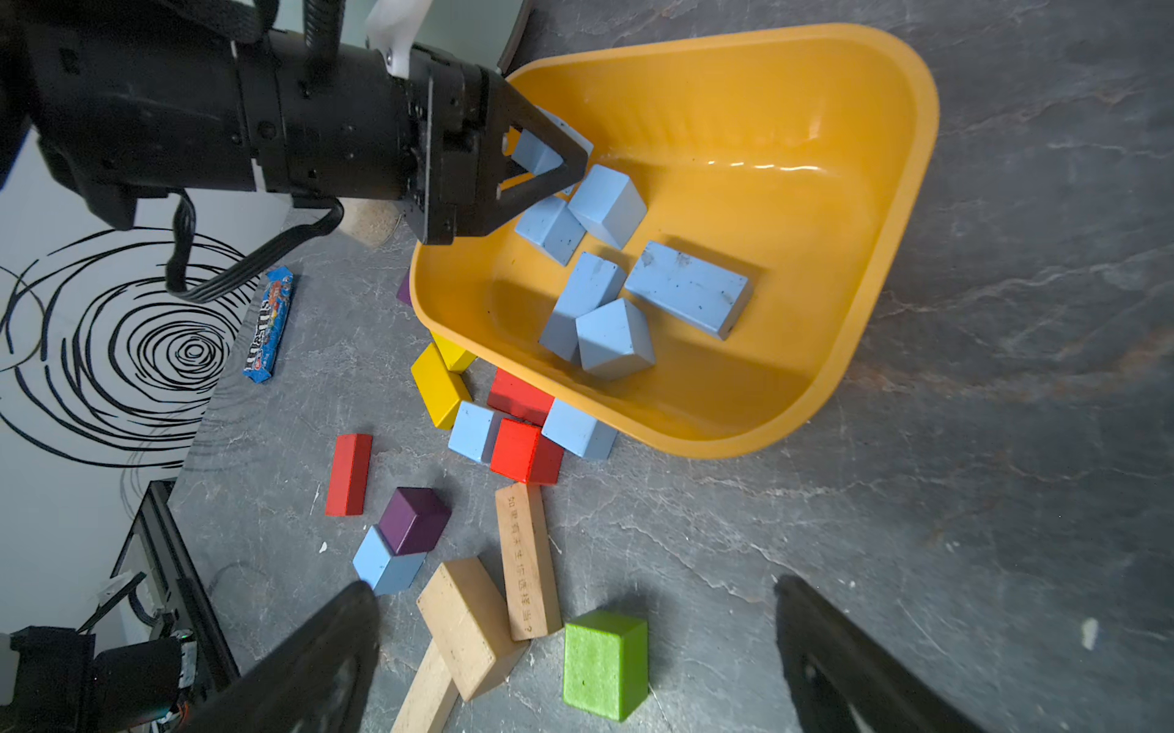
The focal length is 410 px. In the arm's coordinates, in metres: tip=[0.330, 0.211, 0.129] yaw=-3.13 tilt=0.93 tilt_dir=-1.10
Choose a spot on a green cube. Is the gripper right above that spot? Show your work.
Green cube: at (605, 660)
Spot straight below the gripper: (705, 560)
Offset right in the image ≈ -0.039 m
Offset up in the image ≈ -0.037 m
Image right, in the arm's axes = (cos(yaw), sin(yaw)) = (cos(-3.13), sin(-3.13)) = (-1.000, -0.012)
Image up, in the arm's axes = (-sin(yaw), cos(yaw)) = (0.012, -1.000)
Move = offset right × image right + offset up × image up = -0.039 × (-1.000, -0.012) + (-0.037) × (0.012, -1.000) = (0.039, 0.037) m
New position = tip + move = (0.330, 0.211) + (0.039, 0.037) = (0.369, 0.248) m
Distance to move = √(0.039² + 0.037²) = 0.054 m
Lined up (within 0.02 m)? 0.054 ≥ 0.02, so no
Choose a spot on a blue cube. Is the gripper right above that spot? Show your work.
Blue cube: at (609, 209)
Spot straight below the gripper: (705, 560)
Offset right in the image ≈ -0.028 m
Offset up in the image ≈ 0.169 m
Image right, in the arm's axes = (cos(yaw), sin(yaw)) = (cos(-3.13), sin(-3.13)) = (-1.000, -0.012)
Image up, in the arm's axes = (-sin(yaw), cos(yaw)) = (0.012, -1.000)
Move = offset right × image right + offset up × image up = -0.028 × (-1.000, -0.012) + 0.169 × (0.012, -1.000) = (0.030, -0.169) m
New position = tip + move = (0.330, 0.211) + (0.030, -0.169) = (0.360, 0.042) m
Distance to move = √(0.030² + (-0.169)²) = 0.172 m
Lined up (within 0.02 m)? 0.172 ≥ 0.02, so no
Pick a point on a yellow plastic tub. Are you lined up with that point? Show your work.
Yellow plastic tub: at (768, 133)
Spot straight below the gripper: (705, 560)
Offset right in the image ≈ 0.055 m
Offset up in the image ≈ 0.187 m
Image right, in the arm's axes = (cos(yaw), sin(yaw)) = (cos(-3.13), sin(-3.13)) = (-1.000, -0.012)
Image up, in the arm's axes = (-sin(yaw), cos(yaw)) = (0.012, -1.000)
Move = offset right × image right + offset up × image up = 0.055 × (-1.000, -0.012) + 0.187 × (0.012, -1.000) = (-0.053, -0.188) m
New position = tip + move = (0.330, 0.211) + (-0.053, -0.188) = (0.277, 0.023) m
Distance to move = √((-0.053)² + (-0.188)²) = 0.195 m
Lined up (within 0.02 m)? 0.195 ≥ 0.02, so no
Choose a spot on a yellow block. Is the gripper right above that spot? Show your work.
Yellow block: at (442, 388)
Spot straight below the gripper: (705, 560)
Offset right in the image ≈ -0.175 m
Offset up in the image ≈ 0.099 m
Image right, in the arm's axes = (cos(yaw), sin(yaw)) = (cos(-3.13), sin(-3.13)) = (-1.000, -0.012)
Image up, in the arm's axes = (-sin(yaw), cos(yaw)) = (0.012, -1.000)
Move = offset right × image right + offset up × image up = -0.175 × (-1.000, -0.012) + 0.099 × (0.012, -1.000) = (0.176, -0.097) m
New position = tip + move = (0.330, 0.211) + (0.176, -0.097) = (0.506, 0.114) m
Distance to move = √(0.176² + (-0.097)²) = 0.201 m
Lined up (within 0.02 m)? 0.201 ≥ 0.02, so no
